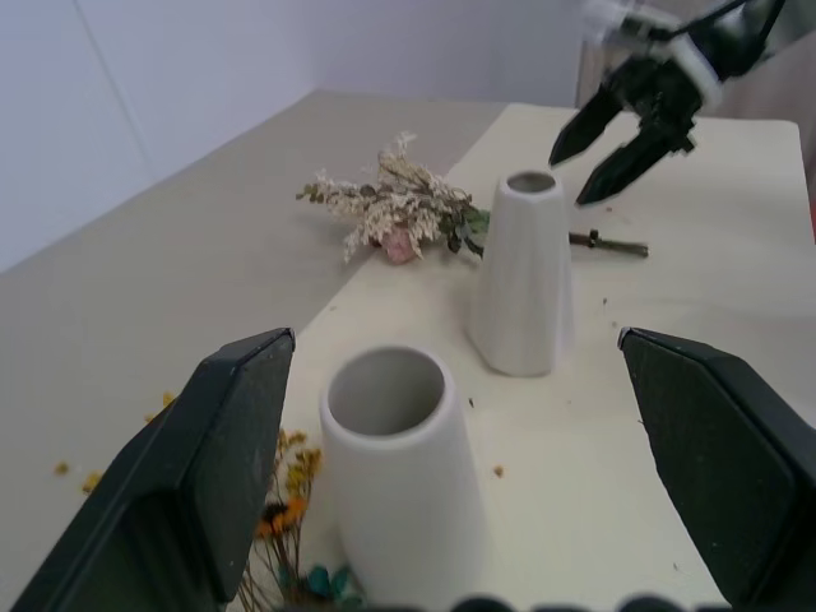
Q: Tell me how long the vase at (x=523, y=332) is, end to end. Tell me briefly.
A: Probably 14.2 centimetres.
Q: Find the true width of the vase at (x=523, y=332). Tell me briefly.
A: The vase at (x=523, y=332): about 5.9 centimetres.
